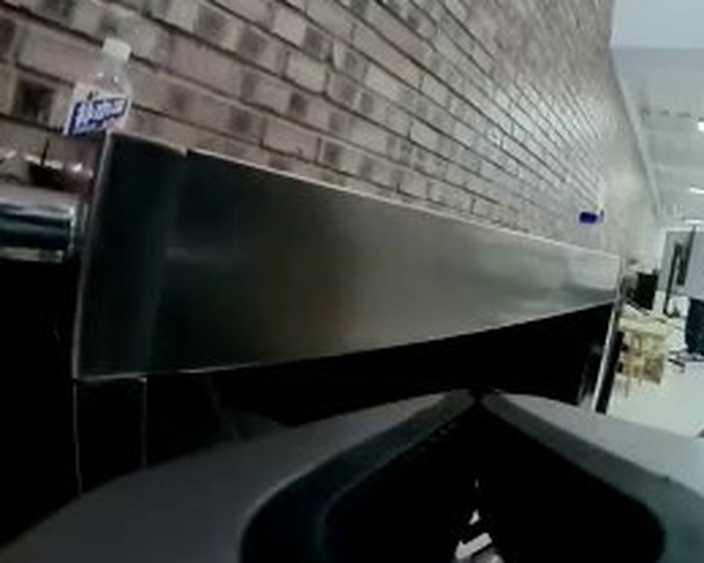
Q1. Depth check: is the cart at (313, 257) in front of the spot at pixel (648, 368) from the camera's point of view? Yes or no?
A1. yes

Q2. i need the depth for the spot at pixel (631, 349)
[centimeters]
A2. about 322.0 centimeters

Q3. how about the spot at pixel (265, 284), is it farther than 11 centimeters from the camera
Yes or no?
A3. yes

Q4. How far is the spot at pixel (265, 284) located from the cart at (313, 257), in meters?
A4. about 0.025 meters

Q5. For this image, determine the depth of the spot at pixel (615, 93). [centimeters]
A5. about 236.4 centimeters

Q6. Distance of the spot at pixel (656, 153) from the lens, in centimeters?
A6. about 361.4 centimeters

